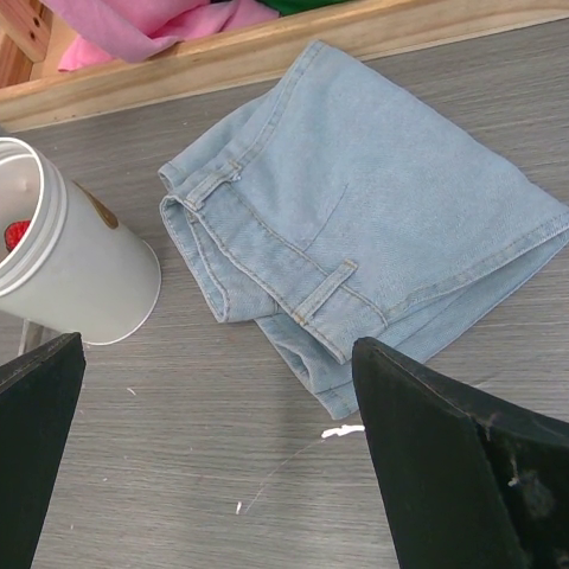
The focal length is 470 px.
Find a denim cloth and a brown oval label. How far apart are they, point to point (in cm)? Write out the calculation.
Denim cloth: pixel (336, 216), depth ≈ 35.4 cm
Brown oval label: pixel (106, 213), depth ≈ 34.0 cm
Offset across the image ≈ 17.1 cm
Depth offset = 35.4 - 34.0 = 1.4 cm
Total distance = √(offset across the image² + depth offset²) = √(17.1² + 1.4²) = 17.2 cm
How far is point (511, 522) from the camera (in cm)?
6.8
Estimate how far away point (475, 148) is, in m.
0.33
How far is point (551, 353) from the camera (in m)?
0.29
